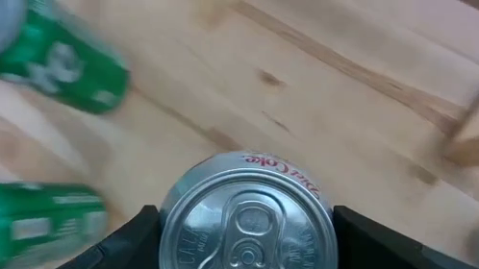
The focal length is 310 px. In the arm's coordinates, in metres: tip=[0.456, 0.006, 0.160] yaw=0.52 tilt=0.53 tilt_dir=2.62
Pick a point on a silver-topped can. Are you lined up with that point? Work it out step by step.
Silver-topped can: pixel (249, 250)
Going straight down, the gripper lands at: (257, 222)
Offset right in the picture ~ 0.000 m
Offset up in the picture ~ -0.007 m
Picture right, in the arm's axes = (cos(yaw), sin(yaw)) = (cos(0.52), sin(0.52)) = (0.868, 0.497)
Picture up, in the arm's axes = (-sin(yaw), cos(yaw)) = (-0.497, 0.868)
Move = offset right * picture right + offset up * picture up = 0.000 * (0.868, 0.497) + (-0.007) * (-0.497, 0.868) = (0.003, -0.006) m
Goal = tip + move = (0.456, 0.006) + (0.003, -0.006) = (0.459, 0.000) m
Distance to move = sqrt(0.003**2 + (-0.006)**2) = 0.007 m
Lined up (within 0.02 m)? 0.007 < 0.02, so yes
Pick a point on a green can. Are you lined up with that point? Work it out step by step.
Green can: pixel (1, 228)
Going straight down, the gripper lands at: (257, 222)
Offset right in the picture ~ -0.158 m
Offset up in the picture ~ -0.009 m
Picture right, in the arm's axes = (cos(yaw), sin(yaw)) = (cos(0.52), sin(0.52)) = (0.868, 0.497)
Picture up, in the arm's axes = (-sin(yaw), cos(yaw)) = (-0.497, 0.868)
Move = offset right * picture right + offset up * picture up = -0.158 * (0.868, 0.497) + (-0.009) * (-0.497, 0.868) = (-0.133, -0.086) m
Goal = tip + move = (0.456, 0.006) + (-0.133, -0.086) = (0.323, -0.080) m
Distance to move = sqrt((-0.133)**2 + (-0.086)**2) = 0.158 m
Lined up (within 0.02 m)? 0.158 >= 0.02, so no
